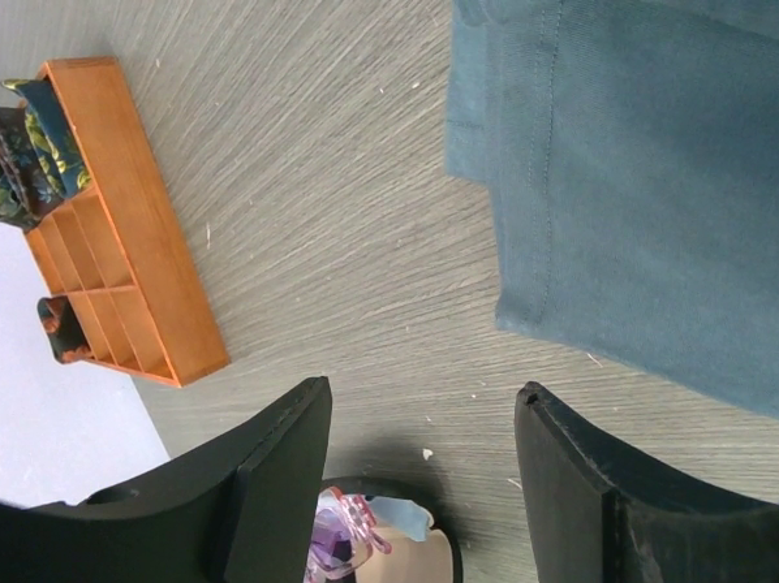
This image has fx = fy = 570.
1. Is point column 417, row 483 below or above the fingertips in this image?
below
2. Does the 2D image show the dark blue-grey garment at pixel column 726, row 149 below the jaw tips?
no
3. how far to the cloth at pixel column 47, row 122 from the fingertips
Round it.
40 centimetres
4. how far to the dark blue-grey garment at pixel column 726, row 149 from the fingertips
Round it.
11 centimetres
